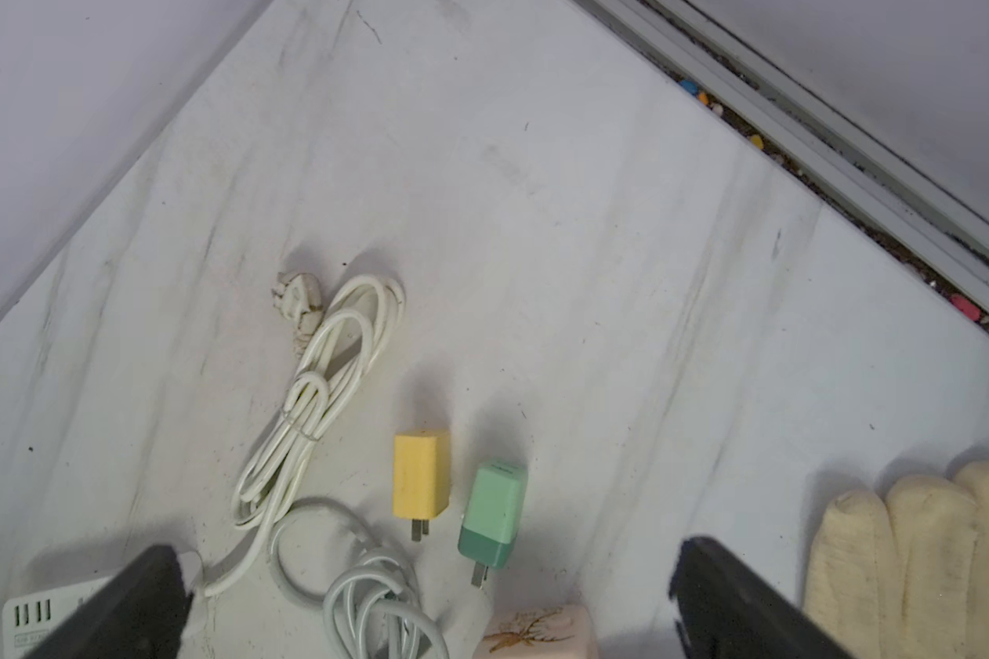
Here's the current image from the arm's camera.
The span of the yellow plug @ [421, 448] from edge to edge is 0.034m.
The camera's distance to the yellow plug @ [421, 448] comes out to 0.302m.
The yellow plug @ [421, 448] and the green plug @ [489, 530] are 0.054m apart.
